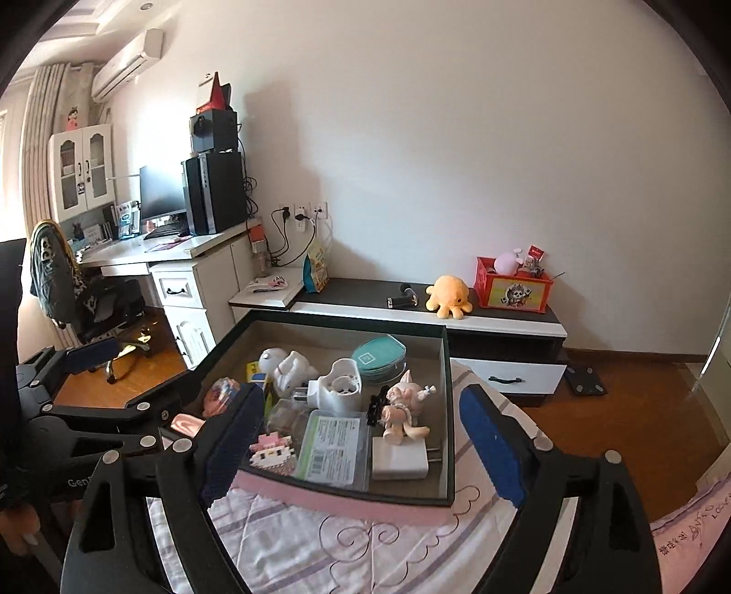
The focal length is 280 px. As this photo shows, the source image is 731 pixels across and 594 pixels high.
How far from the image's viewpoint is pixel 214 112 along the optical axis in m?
0.890

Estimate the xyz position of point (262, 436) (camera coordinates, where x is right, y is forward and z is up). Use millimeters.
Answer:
(-96, 247, -122)

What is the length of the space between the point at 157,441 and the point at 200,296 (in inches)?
42.57

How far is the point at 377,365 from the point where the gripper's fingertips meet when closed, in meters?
0.197

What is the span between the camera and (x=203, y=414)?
26.4 centimetres

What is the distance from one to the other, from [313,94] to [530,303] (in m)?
1.394

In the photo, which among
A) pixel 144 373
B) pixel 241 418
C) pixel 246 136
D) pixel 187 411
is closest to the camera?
pixel 241 418

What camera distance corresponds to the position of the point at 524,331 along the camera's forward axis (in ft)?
3.212

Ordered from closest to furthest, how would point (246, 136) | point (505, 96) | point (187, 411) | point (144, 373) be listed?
point (187, 411), point (505, 96), point (246, 136), point (144, 373)

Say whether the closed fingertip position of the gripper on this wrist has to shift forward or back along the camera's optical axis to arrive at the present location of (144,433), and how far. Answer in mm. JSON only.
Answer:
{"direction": "back", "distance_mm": 42}

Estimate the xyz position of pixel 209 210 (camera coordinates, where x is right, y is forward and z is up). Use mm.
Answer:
(-660, 1045, 449)

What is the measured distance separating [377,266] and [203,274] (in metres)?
0.812

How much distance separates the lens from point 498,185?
1.079 meters

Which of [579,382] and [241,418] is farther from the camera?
[579,382]

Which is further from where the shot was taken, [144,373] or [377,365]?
[144,373]

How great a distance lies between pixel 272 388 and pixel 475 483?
23.6cm

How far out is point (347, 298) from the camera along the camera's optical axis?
124.0 centimetres

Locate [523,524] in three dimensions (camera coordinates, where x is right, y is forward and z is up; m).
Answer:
(0.038, 0.044, -0.050)

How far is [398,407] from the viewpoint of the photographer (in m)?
0.243

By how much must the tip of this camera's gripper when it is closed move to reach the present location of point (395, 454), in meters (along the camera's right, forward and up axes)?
(0.030, 0.098, -0.089)

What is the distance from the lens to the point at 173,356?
150.8cm

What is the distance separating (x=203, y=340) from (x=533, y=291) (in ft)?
4.859

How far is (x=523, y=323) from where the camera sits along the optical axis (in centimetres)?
102.7

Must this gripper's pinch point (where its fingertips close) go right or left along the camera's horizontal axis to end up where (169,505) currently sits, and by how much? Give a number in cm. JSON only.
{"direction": "left", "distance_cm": 4.7}

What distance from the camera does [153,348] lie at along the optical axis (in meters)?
1.572

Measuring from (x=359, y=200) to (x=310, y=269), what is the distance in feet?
1.297

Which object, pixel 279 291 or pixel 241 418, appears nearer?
pixel 241 418
